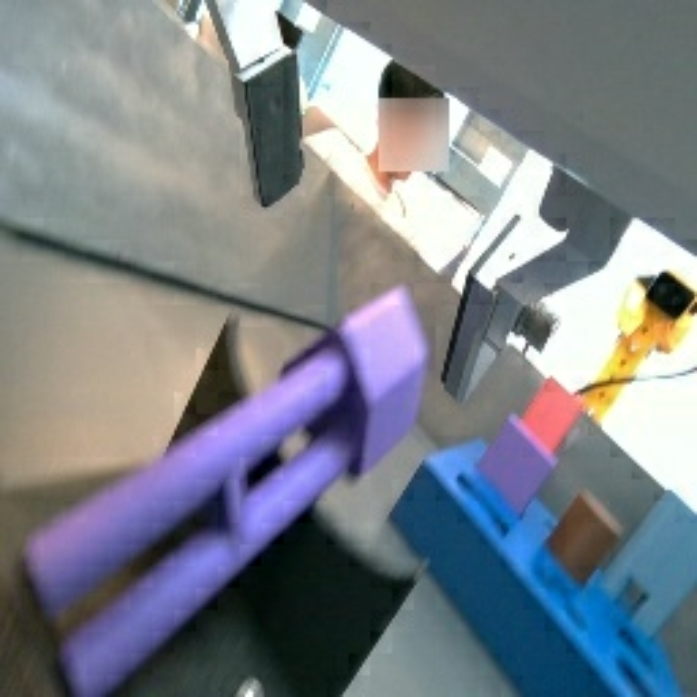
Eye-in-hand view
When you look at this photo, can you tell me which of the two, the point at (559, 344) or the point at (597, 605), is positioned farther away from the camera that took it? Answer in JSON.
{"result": "point at (559, 344)"}
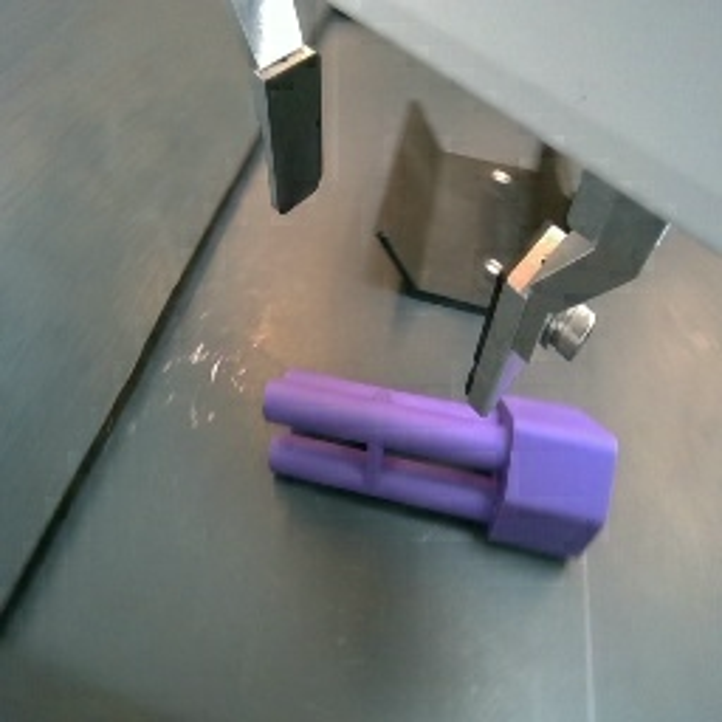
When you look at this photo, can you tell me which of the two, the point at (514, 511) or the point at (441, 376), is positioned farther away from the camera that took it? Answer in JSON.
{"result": "point at (441, 376)"}
